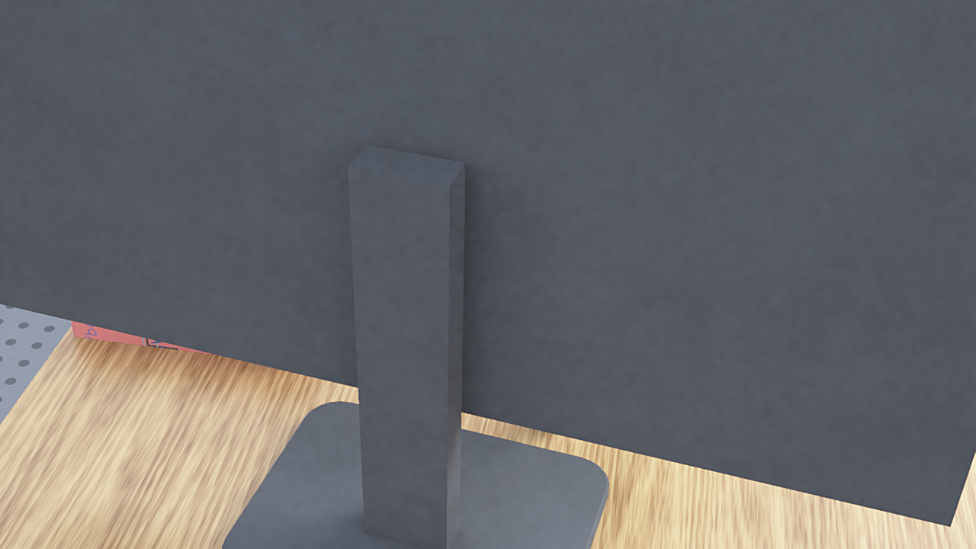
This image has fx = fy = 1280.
So how far away from us is the spot at 837,490 in this picture? Measure in cm. Round it.
Answer:
I'd say 71 centimetres.
What's the spatial distance between the spot at 722,431 and the spot at 837,490? Measure in cm. Round it.
Answer:
Approximately 7 centimetres.
the depth at the spot at 529,39? Measure in cm. Round it.
Answer:
About 61 centimetres.
camera to the spot at 202,242 distance pls
Measure in cm. Round it.
Answer:
Roughly 75 centimetres.
What's the camera's distance to the spot at 282,322? Measure in cm. Round it.
Answer:
It's 77 centimetres away.
In terms of distance from the camera, does the spot at 407,368 exceed the spot at 329,415? Yes or no?
Answer:
no
Can you tell how far the spot at 722,431 is from the camera? Measure in cm. Round it.
Answer:
The depth is 71 centimetres.
